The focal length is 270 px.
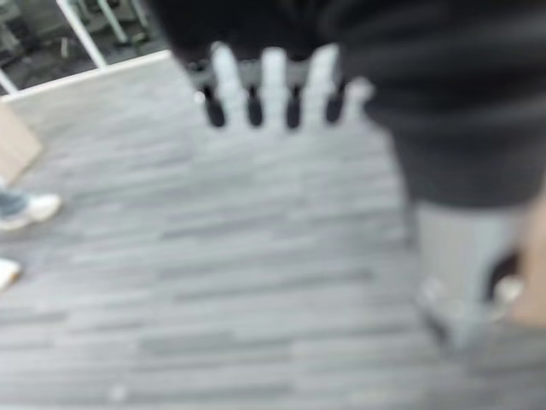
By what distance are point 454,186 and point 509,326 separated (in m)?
0.468

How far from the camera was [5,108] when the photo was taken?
112.5 cm

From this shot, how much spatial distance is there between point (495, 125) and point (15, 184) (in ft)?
5.046

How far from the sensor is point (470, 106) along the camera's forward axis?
10.7 centimetres

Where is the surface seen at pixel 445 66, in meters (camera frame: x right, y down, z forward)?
(0.063, -0.058, 0.101)

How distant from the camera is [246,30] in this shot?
13.8 centimetres

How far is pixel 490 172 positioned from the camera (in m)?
0.126

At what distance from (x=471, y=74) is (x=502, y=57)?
0.033 ft

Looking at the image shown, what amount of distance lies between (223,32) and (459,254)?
187mm

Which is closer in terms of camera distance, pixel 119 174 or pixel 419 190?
pixel 419 190

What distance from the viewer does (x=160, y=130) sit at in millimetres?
1157

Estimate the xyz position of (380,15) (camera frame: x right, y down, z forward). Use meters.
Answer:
(0.039, -0.079, 0.103)

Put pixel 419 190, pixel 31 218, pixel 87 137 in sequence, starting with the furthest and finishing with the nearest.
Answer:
pixel 87 137, pixel 31 218, pixel 419 190

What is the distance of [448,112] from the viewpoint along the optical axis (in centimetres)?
11.2

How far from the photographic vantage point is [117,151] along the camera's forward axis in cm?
111.0

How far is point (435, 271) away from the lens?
0.620 feet

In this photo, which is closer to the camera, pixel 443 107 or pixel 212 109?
pixel 443 107

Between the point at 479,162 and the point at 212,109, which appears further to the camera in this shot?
the point at 212,109

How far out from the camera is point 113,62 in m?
1.899

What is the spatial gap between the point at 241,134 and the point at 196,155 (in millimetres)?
189

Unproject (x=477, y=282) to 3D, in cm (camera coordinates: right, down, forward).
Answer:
(13.0, 4.0, 17.6)

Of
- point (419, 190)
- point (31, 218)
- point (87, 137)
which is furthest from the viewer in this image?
point (87, 137)
